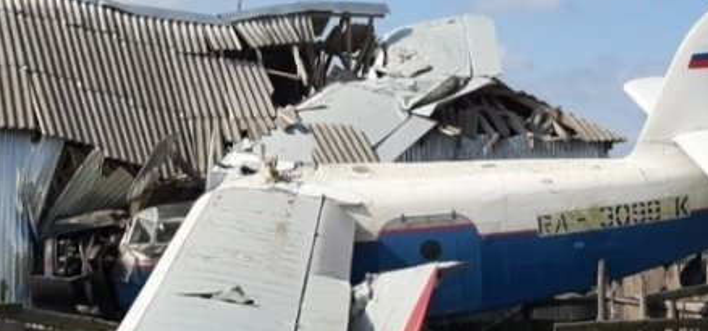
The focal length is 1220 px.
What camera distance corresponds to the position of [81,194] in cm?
1919

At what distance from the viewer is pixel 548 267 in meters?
17.2

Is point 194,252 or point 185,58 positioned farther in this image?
point 185,58

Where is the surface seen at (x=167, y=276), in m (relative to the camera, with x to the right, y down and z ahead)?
(-1.89, 1.13, 12.20)

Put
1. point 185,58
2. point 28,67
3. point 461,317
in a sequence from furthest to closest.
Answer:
point 185,58
point 28,67
point 461,317

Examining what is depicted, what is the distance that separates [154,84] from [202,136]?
57.9 inches

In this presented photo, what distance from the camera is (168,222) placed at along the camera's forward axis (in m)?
16.9

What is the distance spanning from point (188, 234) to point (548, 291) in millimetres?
5745

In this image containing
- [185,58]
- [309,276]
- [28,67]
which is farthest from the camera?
[185,58]

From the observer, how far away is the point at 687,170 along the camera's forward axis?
17564mm

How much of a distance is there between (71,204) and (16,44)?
3763mm

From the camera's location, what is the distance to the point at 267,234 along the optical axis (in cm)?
1456

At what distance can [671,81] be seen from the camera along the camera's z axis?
17.9 metres

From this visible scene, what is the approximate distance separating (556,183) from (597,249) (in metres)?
1.09

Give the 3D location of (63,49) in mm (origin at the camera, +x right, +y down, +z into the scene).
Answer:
(-5296, -2129, 21974)

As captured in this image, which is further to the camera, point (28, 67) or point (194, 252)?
point (28, 67)

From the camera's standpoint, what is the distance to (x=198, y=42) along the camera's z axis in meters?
24.7

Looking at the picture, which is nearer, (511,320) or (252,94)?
(511,320)

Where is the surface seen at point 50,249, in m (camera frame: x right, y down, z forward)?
(-4.60, 1.27, 18.20)

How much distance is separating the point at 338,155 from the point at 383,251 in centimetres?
562

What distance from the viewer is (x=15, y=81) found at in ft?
65.8

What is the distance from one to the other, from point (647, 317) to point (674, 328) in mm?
625

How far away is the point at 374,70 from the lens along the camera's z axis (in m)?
25.9
